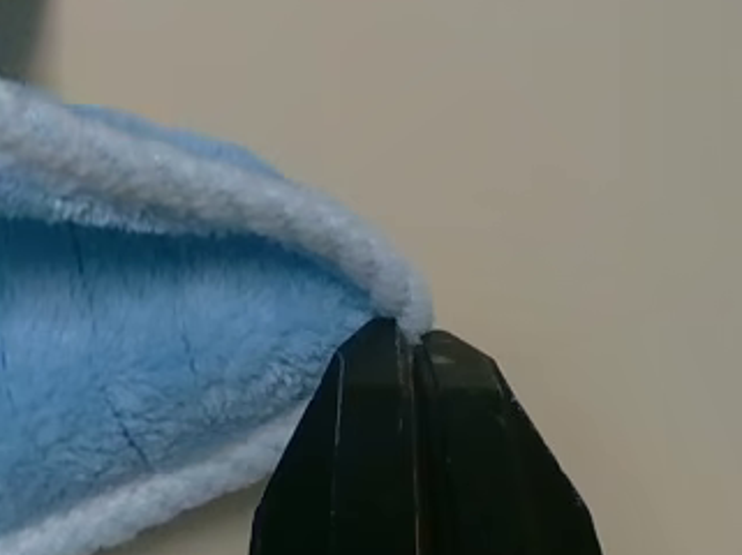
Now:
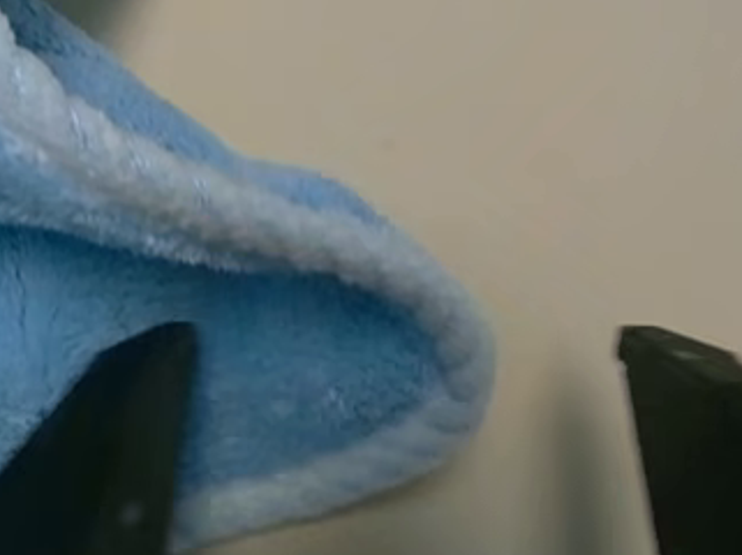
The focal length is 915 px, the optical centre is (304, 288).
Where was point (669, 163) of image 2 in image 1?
[518, 159]
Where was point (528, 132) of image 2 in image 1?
[383, 151]
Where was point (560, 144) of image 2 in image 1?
[415, 157]
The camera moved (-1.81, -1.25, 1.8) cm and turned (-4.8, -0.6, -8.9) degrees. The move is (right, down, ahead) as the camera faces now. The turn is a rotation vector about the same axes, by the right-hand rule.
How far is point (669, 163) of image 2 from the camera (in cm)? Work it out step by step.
Same point in image 1: (518, 159)
Lens distortion: small
Corrected for the turn = (518, 159) rotated by (4.8, 0.6, 8.9) degrees = (555, 116)
Parallax in x = 555 - 669 = -114 px
Pixels from centre = 555 - 304 = 251 px
Depth = (focal length * move right - pixels from centre * move ahead) / parallax = (915 * (-1.81) - 251 * 1.8) / (-114) = (-1656.15 - 451.8) / (-114) = -2107.95 / (-114) = 18.5 cm
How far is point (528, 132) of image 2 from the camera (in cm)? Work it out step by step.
Same point in image 1: (383, 151)
Lens distortion: small
Corrected for the turn = (383, 151) rotated by (4.8, 0.6, 8.9) degrees = (421, 87)
Parallax in x = 421 - 528 = -107 px
Pixels from centre = 421 - 304 = 117 px
Depth = (focal length * move right - pixels from centre * move ahead) / parallax = (915 * (-1.81) - 117 * 1.8) / (-107) = (-1656.15 - 210.6) / (-107) = -1866.75 / (-107) = 17.4 cm
